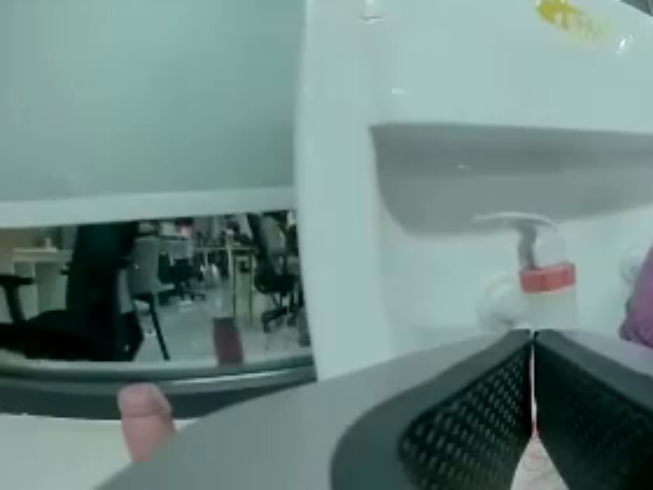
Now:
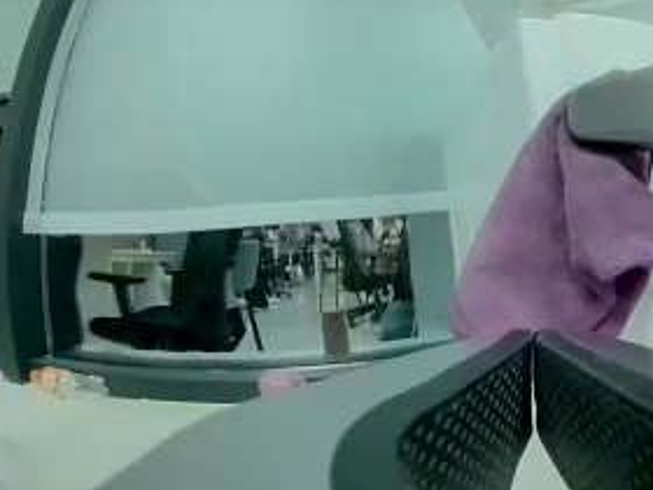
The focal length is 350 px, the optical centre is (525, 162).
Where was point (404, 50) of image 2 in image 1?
[301, 25]
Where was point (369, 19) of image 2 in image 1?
out of view
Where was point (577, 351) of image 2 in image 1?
on the gripper
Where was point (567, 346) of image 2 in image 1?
on the gripper
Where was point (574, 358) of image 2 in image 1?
on the gripper
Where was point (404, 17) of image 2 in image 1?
out of view
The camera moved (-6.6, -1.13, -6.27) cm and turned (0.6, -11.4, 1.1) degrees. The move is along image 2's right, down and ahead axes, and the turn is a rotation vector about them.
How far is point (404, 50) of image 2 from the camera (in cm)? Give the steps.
Same point in image 1: (301, 25)
Lens distortion: too large to triangulate
Estimated depth ~ 89.0 cm
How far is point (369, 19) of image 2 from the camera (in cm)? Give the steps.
Same point in image 1: out of view, so can't triangulate
Estimated depth ~ 86.8 cm
